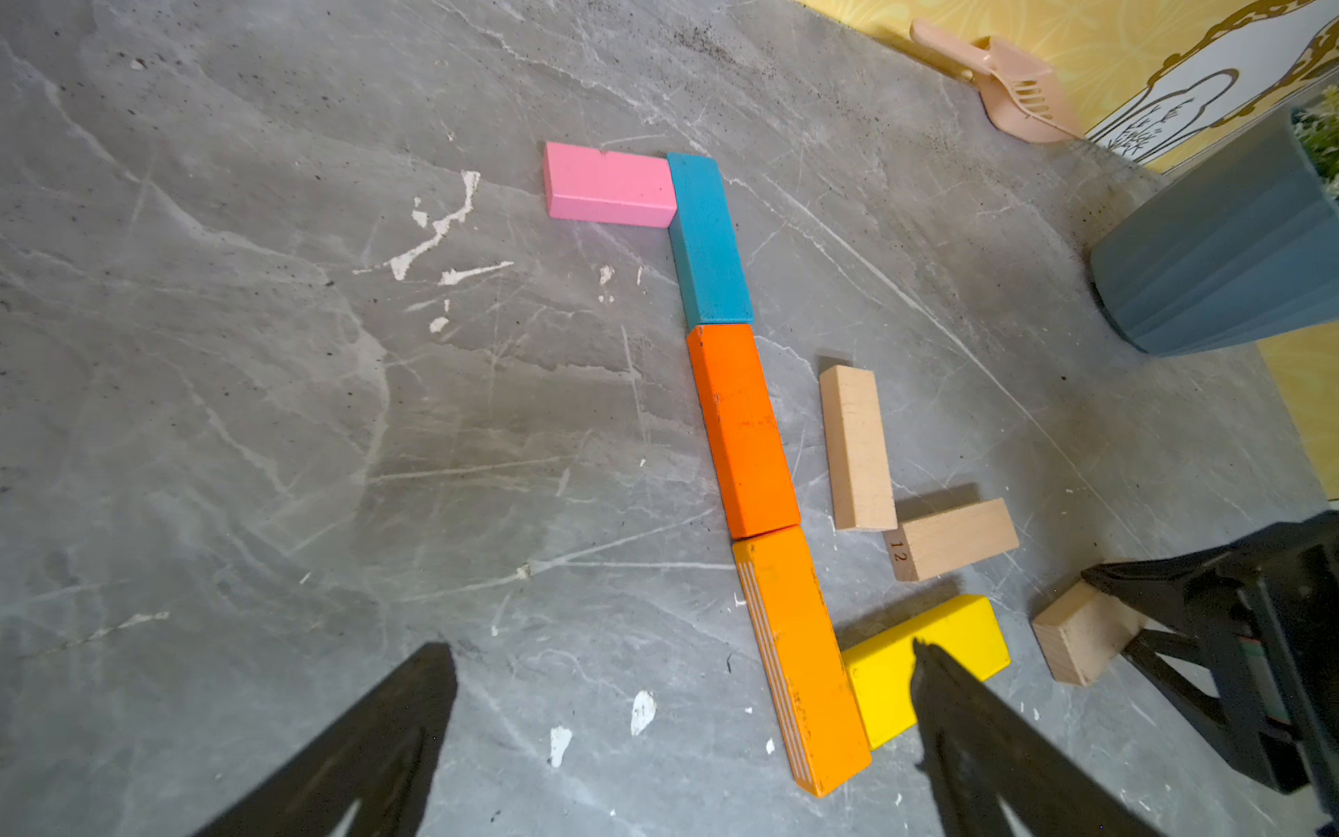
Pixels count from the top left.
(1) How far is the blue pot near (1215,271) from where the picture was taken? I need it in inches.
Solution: 12.3 in
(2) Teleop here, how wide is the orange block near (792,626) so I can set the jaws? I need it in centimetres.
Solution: 3.1 cm
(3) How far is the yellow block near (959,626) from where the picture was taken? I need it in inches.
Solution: 8.4 in
